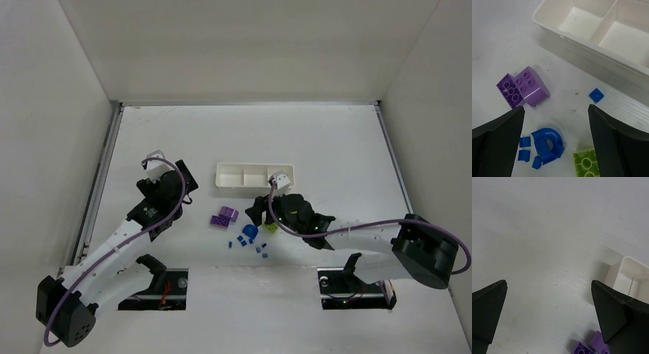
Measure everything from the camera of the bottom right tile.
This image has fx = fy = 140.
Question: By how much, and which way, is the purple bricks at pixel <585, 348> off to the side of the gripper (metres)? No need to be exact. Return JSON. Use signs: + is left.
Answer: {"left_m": -0.06}

